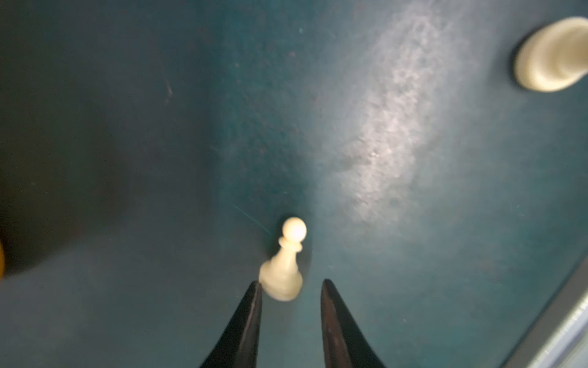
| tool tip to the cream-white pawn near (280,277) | 1 centimeter |
